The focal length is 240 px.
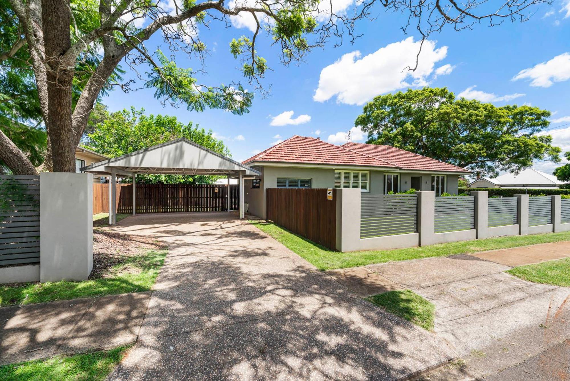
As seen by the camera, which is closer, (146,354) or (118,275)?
(146,354)

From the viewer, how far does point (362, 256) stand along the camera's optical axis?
605 cm

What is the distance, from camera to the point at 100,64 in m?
5.88

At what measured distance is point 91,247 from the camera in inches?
181

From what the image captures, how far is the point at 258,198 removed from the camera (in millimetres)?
13156

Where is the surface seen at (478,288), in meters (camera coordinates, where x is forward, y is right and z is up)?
(4.43, 3.63, -1.83)

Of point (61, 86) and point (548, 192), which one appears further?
point (548, 192)

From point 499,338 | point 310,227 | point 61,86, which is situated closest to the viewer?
point 499,338

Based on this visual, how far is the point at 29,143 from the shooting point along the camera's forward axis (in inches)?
346

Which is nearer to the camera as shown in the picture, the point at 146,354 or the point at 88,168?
the point at 146,354

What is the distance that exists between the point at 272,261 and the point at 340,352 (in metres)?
3.32

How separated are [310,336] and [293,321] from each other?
37cm

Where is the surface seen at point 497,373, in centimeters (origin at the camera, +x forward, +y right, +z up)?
(243, 218, -187)

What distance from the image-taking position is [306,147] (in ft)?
45.4

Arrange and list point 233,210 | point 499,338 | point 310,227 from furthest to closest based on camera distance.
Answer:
point 233,210 → point 310,227 → point 499,338

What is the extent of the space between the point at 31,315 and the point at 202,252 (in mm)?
3571

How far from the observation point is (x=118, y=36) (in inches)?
307

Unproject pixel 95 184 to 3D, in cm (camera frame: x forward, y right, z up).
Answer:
(1429, -1147, 36)

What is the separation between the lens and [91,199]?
451 cm

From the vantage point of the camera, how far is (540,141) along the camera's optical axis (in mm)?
22953

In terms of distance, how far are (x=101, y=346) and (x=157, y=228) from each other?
8091mm

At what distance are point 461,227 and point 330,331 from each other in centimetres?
761

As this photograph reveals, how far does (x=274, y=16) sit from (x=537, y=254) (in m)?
9.86
